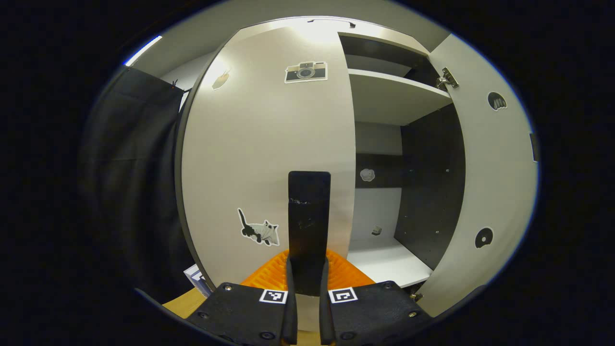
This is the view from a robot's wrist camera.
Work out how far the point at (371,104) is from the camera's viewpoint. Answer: 30.1 centimeters
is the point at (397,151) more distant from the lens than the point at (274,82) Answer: yes
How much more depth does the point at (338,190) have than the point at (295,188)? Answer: 2.9 centimeters
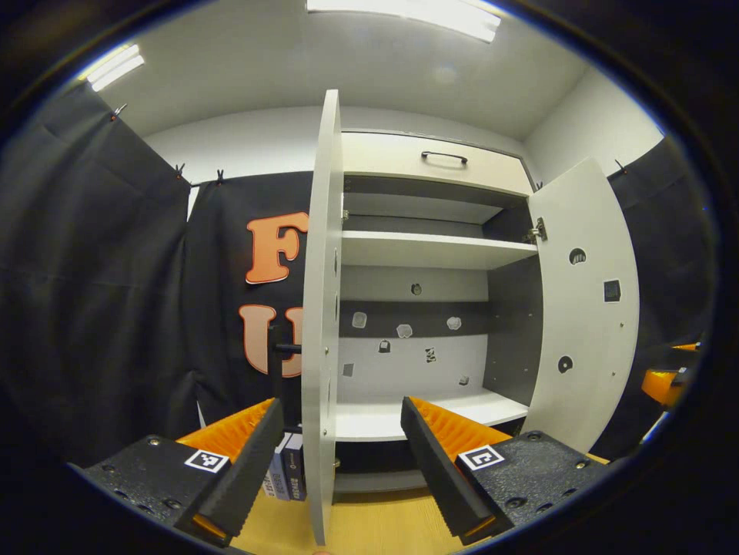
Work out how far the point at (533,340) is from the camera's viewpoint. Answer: 21.0 centimeters
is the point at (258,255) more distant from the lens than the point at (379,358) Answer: yes
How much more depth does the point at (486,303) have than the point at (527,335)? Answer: 8.1 centimeters
